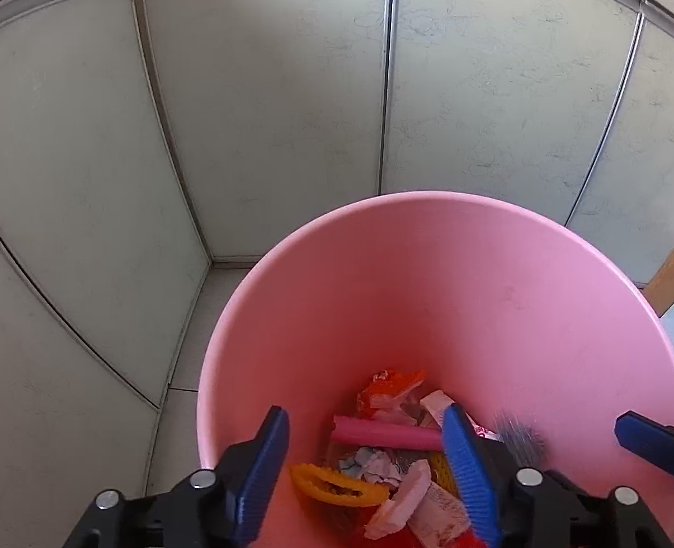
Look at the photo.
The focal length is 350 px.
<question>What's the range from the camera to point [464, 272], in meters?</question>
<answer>approx. 0.206 m</answer>
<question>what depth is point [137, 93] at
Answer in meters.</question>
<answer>approx. 0.431 m</answer>
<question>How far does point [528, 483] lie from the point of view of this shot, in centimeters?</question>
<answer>approx. 5.8 cm</answer>
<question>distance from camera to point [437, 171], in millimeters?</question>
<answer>approx. 567 mm</answer>
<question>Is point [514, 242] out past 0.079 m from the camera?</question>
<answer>yes</answer>
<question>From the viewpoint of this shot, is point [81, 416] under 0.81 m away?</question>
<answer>yes</answer>
